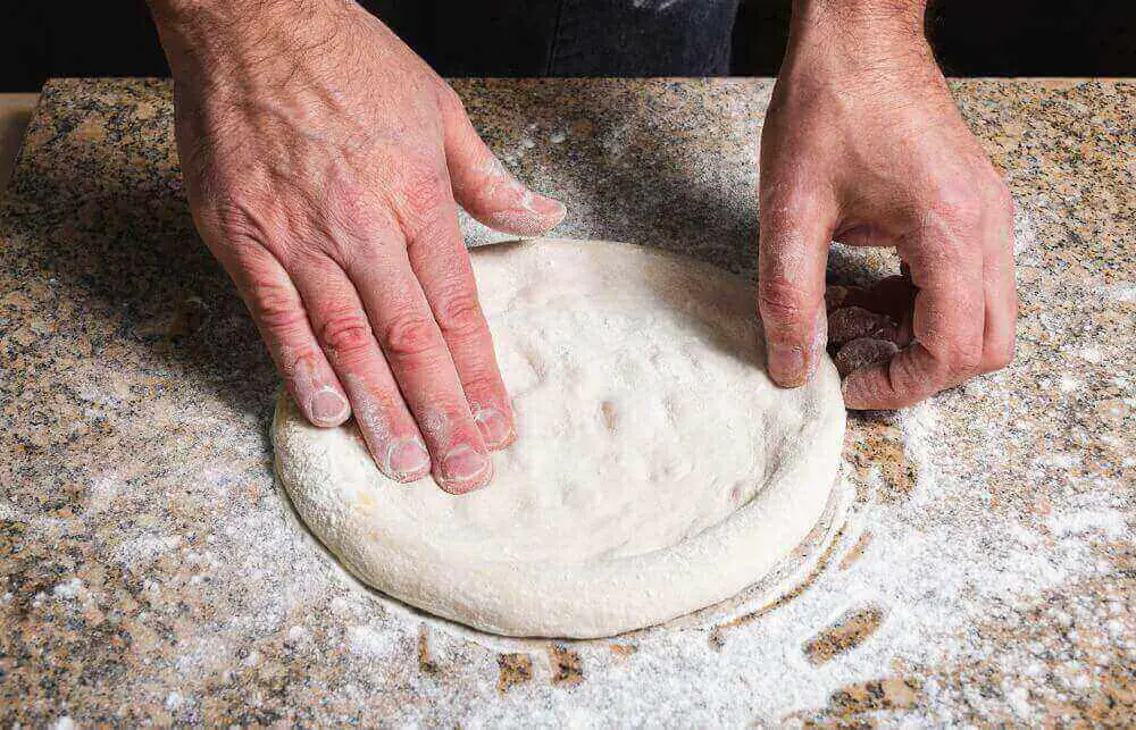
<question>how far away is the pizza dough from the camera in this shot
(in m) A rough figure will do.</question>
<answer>0.58 m.</answer>
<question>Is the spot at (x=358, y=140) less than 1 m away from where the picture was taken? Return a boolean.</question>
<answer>True</answer>
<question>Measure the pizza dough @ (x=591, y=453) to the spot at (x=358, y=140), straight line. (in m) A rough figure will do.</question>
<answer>0.16 m.</answer>
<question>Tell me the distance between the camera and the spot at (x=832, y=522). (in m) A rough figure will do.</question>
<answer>0.58 m.</answer>
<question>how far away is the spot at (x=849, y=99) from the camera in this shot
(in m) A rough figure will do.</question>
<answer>0.59 m.</answer>
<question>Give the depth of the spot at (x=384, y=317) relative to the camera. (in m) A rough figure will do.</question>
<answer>0.56 m.</answer>
